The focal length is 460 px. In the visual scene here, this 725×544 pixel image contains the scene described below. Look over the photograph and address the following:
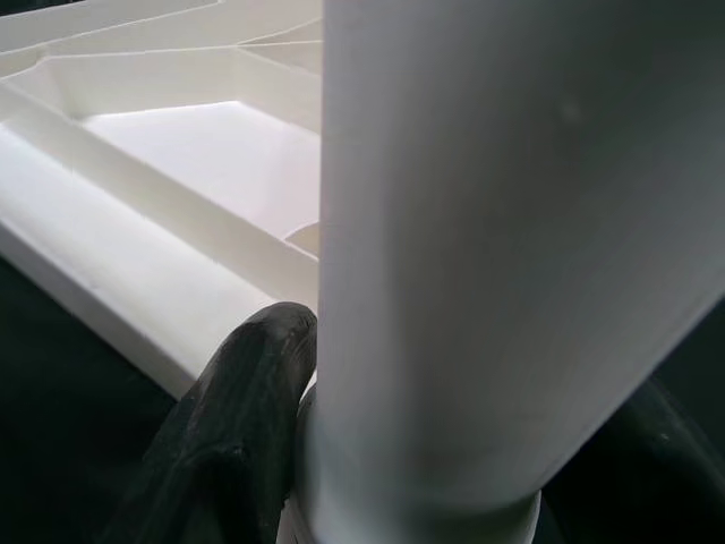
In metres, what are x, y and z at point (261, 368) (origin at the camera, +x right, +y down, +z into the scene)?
(-0.014, 0.015, 0.065)

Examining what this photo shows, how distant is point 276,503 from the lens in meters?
0.062

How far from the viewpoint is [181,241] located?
0.176m

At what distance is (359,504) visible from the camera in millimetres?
62

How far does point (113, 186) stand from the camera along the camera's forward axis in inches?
7.46

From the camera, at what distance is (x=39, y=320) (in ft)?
0.527

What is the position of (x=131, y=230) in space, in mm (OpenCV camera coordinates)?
(-89, -14, 178)

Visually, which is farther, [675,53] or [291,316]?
[291,316]

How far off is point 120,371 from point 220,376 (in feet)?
0.347

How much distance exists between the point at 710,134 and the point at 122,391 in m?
0.157

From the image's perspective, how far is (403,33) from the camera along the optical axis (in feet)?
0.150

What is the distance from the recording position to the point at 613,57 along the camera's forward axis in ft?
0.132

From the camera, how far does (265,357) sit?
67 millimetres

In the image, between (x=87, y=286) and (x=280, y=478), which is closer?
(x=280, y=478)

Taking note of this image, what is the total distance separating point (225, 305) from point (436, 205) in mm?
120

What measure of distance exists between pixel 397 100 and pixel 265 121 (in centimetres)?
23.0

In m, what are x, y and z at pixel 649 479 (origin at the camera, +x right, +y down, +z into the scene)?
(0.036, 0.027, 0.056)

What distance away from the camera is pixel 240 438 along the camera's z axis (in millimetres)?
57

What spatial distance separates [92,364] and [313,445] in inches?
4.60

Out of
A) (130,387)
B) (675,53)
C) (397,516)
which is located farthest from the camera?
(130,387)

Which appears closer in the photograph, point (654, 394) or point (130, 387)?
point (654, 394)

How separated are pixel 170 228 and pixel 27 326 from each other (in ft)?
0.190

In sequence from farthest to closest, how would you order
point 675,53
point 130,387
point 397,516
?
point 130,387, point 397,516, point 675,53
